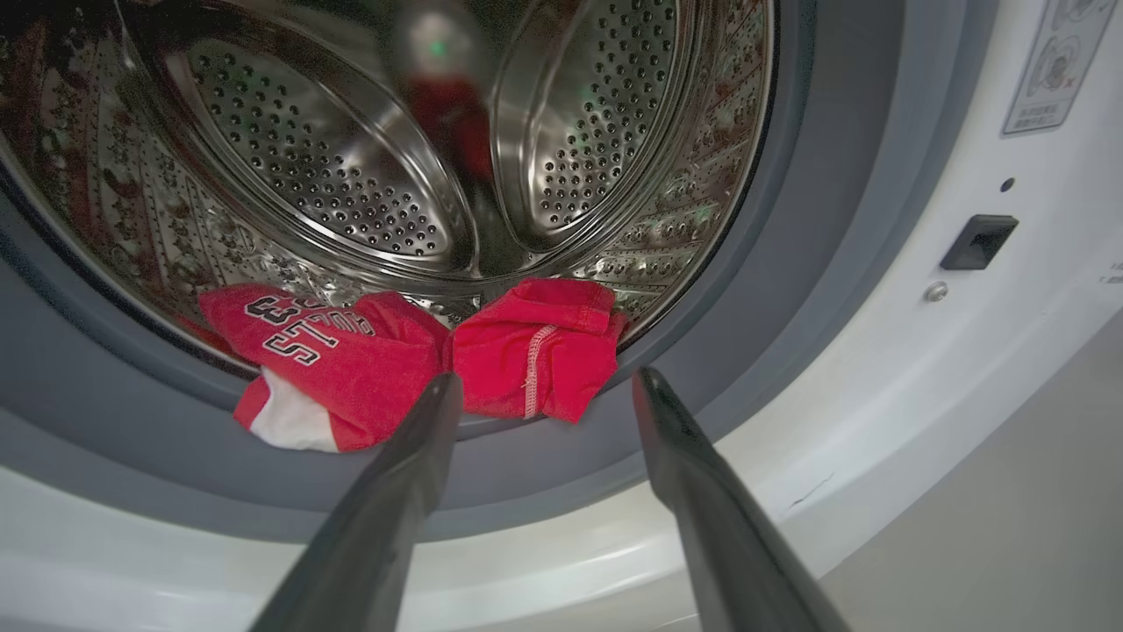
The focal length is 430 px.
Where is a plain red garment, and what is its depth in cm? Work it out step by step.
Location: (536, 343)
Edges: (453, 341), (615, 354)
Size in the image = √((615 − 453)² + (354 − 341)²) = 163 px
Physical size ≈ 8.8 cm
Depth = focal length × physical size ÷ size in the image = 430 × 8.8 ÷ 163 = 23.2 cm
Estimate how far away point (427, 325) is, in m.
0.251
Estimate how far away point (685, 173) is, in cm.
39.9
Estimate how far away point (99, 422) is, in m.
0.147
